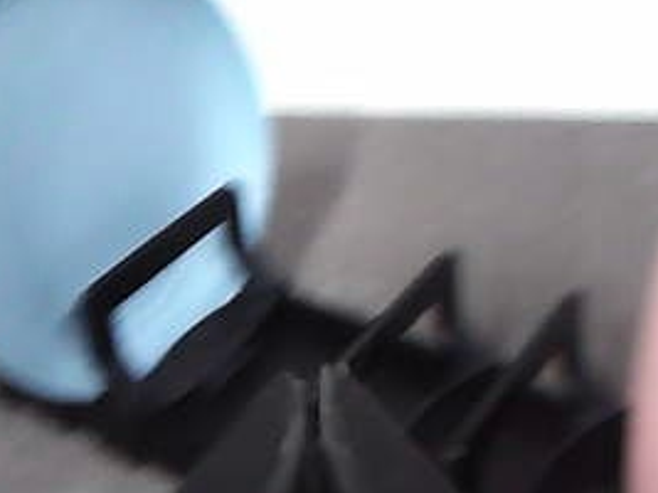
1. Please report the distance between the lens and point x=646, y=225.
622 mm
2. Next, the distance between point x=16, y=474 and point x=16, y=358.
60 mm
3. how far away is point x=646, y=225 from point x=144, y=272
289 mm
